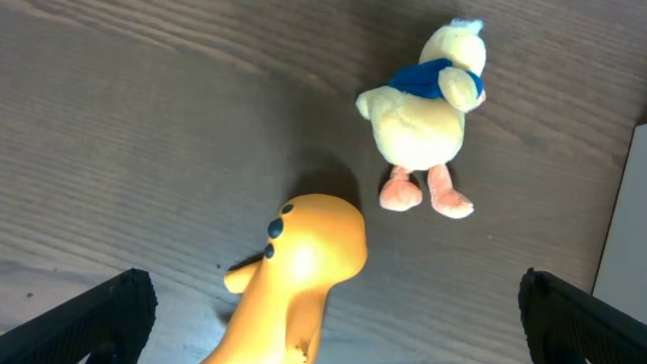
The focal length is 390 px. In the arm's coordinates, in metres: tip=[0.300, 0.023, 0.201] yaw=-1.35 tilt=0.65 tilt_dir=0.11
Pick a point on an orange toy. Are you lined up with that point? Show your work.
Orange toy: at (315, 254)
Where the gripper would land if lowered straight down: (312, 252)
Offset right in the picture ≈ 0.002 m
Offset up in the picture ≈ 0.000 m
Picture right, in the arm's axes = (cos(yaw), sin(yaw)) = (cos(-1.35), sin(-1.35)) = (0.219, -0.976)
Picture up, in the arm's axes = (-sin(yaw), cos(yaw)) = (0.976, 0.219)
Move = offset right × picture right + offset up × picture up = 0.002 × (0.219, -0.976) + 0.000 × (0.976, 0.219) = (0.000, -0.002) m
Goal = tip + move = (0.300, 0.023) + (0.000, -0.002) = (0.300, 0.021) m
Length of the move = √(0.000² + (-0.002)²) = 0.002 m
Lined up (within 0.02 m)? 0.002 < 0.02, so yes
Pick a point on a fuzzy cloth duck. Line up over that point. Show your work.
Fuzzy cloth duck: at (415, 109)
Where the gripper would land if lowered straight down: (312, 252)
Offset right in the picture ≈ 0.067 m
Offset up in the picture ≈ 0.094 m
Picture right, in the arm's axes = (cos(yaw), sin(yaw)) = (cos(-1.35), sin(-1.35)) = (0.219, -0.976)
Picture up, in the arm's axes = (-sin(yaw), cos(yaw)) = (0.976, 0.219)
Move = offset right × picture right + offset up × picture up = 0.067 × (0.219, -0.976) + 0.094 × (0.976, 0.219) = (0.106, -0.045) m
Goal = tip + move = (0.300, 0.023) + (0.106, -0.045) = (0.406, -0.022) m
Length of the move = √(0.106² + (-0.045)²) = 0.115 m
Lined up already (within 0.02 m)? 0.115 ≥ 0.02, so no
